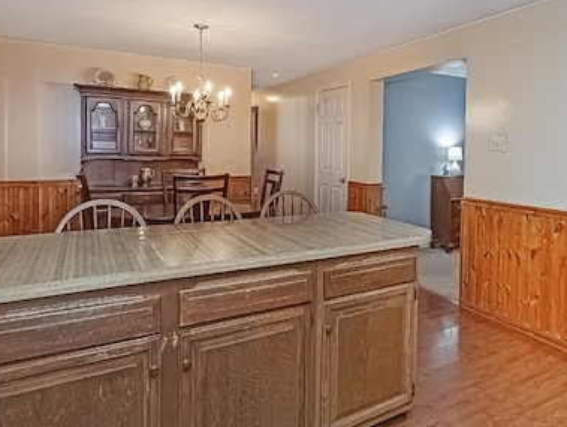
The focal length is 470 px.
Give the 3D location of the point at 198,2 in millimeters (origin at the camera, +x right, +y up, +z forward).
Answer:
(-605, 1521, 3317)

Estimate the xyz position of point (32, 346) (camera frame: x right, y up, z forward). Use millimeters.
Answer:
(-720, -378, 1522)

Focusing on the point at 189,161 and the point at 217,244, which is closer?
the point at 217,244

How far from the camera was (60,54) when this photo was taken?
5158mm

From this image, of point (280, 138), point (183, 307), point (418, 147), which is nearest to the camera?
point (183, 307)

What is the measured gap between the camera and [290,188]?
708cm

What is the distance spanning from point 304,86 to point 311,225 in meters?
4.51

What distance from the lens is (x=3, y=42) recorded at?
494cm

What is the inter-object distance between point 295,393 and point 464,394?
1119 millimetres

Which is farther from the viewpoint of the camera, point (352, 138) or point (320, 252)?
point (352, 138)

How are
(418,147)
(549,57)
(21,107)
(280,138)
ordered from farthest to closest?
(280,138) → (418,147) → (21,107) → (549,57)

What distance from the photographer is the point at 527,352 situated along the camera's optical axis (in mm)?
3013

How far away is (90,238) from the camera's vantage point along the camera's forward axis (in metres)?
2.11

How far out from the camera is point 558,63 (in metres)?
2.85

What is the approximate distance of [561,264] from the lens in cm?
299

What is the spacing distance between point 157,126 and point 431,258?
351 cm

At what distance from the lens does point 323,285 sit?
195cm

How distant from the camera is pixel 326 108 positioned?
5887 mm

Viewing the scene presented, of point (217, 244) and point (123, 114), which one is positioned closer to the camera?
point (217, 244)

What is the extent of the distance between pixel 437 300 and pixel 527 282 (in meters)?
0.93

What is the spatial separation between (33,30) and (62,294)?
395 centimetres

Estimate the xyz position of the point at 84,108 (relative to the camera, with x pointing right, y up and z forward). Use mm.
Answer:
(-2031, 1107, 5053)

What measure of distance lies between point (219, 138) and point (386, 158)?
2.22 m
